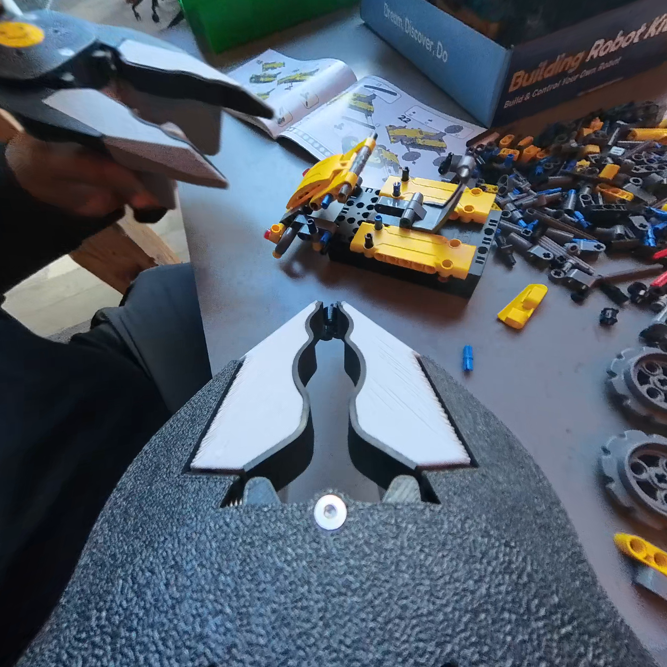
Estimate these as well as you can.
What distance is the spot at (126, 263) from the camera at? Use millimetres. 925 millimeters
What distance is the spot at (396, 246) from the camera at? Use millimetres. 173 millimeters
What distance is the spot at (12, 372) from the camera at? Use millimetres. 183 millimeters
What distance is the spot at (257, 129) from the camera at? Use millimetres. 319 millimeters
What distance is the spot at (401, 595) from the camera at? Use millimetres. 42 millimeters
